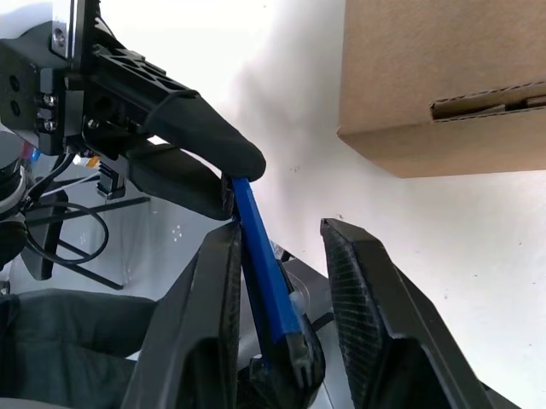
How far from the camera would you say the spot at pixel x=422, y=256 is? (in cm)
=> I'd say 14.4 cm.
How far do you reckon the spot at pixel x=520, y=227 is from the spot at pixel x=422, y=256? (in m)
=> Close to 0.037 m.
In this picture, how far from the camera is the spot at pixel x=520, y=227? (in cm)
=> Close to 12.3 cm.
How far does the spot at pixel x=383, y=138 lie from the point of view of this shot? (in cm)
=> 10.9 cm or so.
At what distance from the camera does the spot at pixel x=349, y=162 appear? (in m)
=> The spot at pixel x=349, y=162 sits about 0.173 m away.
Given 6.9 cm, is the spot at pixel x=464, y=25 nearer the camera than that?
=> no
